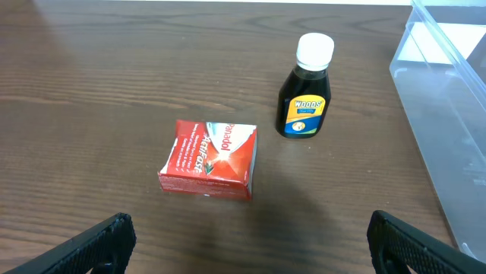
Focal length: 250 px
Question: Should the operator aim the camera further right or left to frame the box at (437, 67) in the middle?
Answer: Right.

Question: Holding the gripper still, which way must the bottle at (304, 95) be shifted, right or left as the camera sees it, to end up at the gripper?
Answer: Left.

